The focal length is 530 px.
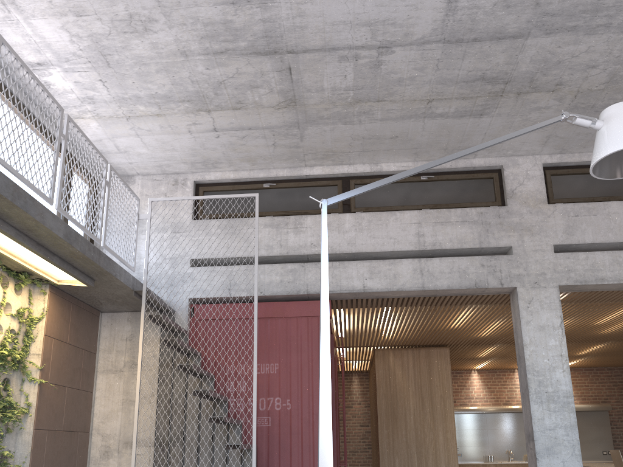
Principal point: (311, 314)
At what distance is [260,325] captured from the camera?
7.14 meters

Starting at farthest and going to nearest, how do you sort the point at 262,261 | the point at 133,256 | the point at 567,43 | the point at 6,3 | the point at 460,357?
the point at 460,357 → the point at 262,261 → the point at 133,256 → the point at 567,43 → the point at 6,3

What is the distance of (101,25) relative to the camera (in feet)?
16.3

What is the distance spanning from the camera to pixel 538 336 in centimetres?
671

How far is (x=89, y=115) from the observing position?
20.7ft

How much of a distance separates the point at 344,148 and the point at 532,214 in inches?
105

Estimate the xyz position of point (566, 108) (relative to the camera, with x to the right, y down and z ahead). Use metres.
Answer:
(3.01, -2.43, 6.31)

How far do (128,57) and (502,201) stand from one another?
4958 millimetres

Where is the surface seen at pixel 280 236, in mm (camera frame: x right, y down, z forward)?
(-429, -1054, 7299)

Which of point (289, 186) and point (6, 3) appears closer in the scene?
point (6, 3)

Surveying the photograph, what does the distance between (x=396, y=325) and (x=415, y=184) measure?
2.49 m

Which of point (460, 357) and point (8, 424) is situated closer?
point (8, 424)

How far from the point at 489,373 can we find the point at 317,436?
355 inches

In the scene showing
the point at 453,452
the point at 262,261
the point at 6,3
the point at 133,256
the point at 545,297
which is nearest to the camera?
the point at 6,3

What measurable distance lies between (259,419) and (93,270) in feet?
8.96

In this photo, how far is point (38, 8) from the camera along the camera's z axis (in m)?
4.78

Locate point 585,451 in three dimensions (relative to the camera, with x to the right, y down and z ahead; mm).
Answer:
(6855, 3444, 13343)

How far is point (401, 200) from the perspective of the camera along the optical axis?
7.41 metres

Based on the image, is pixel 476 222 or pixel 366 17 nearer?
pixel 366 17

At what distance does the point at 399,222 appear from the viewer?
722 centimetres

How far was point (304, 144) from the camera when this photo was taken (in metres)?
6.97

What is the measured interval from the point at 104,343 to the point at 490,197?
557 cm

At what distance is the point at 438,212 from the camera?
23.7ft
